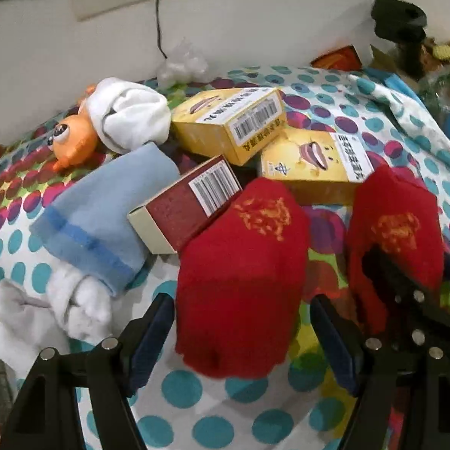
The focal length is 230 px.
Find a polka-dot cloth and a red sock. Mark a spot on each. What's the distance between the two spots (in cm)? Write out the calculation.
Polka-dot cloth: pixel (290, 415), depth: about 10.3 cm
Red sock: pixel (241, 271), depth: about 9.9 cm
Difference across the image: about 9.4 cm
Depth difference = 10.3 - 9.9 = 0.4 cm
Distance = sqrt(difference across the image^2 + depth difference^2) = sqrt(9.4^2 + 0.4^2) = 9.4 cm
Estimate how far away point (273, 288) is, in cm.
9.9
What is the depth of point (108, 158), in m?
0.175
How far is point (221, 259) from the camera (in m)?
0.101
